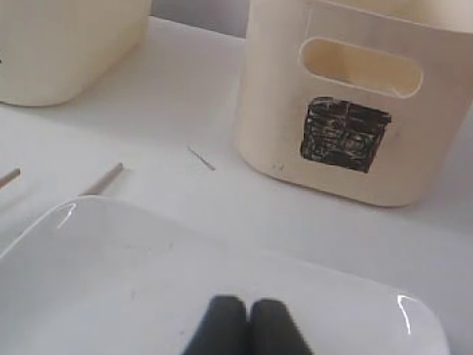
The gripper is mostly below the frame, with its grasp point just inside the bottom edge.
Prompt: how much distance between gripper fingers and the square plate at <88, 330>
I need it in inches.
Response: 9.3

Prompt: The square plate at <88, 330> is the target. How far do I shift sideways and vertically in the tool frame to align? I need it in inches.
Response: left: 3.1; down: 4.9

